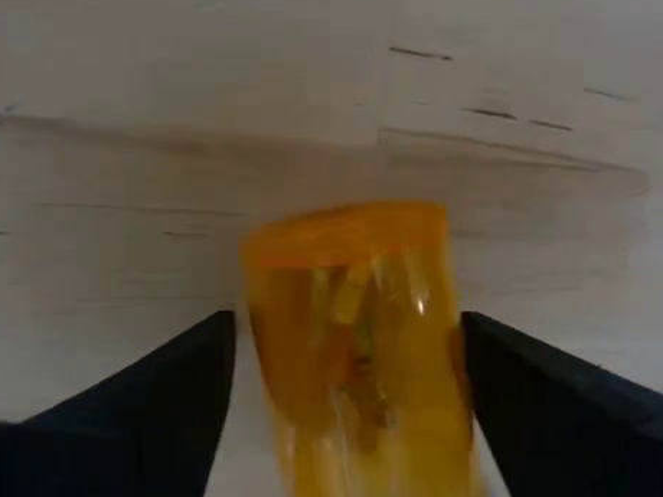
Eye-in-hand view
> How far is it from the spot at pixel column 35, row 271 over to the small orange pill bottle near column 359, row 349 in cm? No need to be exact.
about 7 cm
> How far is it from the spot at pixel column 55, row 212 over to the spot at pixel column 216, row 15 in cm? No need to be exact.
about 5 cm
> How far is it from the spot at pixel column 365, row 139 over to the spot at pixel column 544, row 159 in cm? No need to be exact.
about 5 cm
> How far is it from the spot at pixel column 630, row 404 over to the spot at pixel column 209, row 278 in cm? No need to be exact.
about 8 cm
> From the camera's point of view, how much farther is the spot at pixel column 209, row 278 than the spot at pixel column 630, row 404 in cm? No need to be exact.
about 4 cm
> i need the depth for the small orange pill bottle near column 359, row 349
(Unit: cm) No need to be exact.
about 9 cm
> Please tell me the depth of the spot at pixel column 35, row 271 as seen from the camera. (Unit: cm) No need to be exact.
about 10 cm
